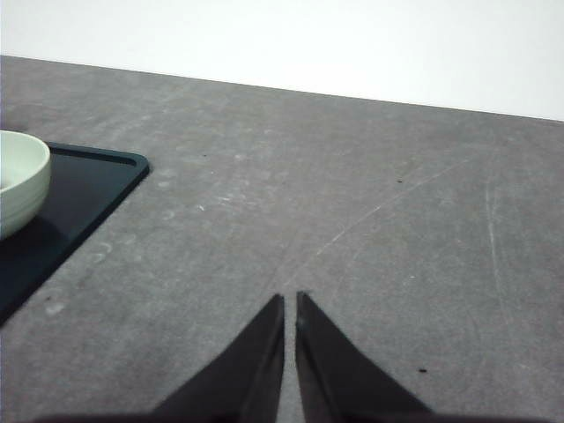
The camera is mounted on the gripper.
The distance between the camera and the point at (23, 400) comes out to 8.3in.
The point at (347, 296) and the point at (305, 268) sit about 1.6in from each other.
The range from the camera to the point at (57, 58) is 29.0in.
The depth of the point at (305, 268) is 12.4in.
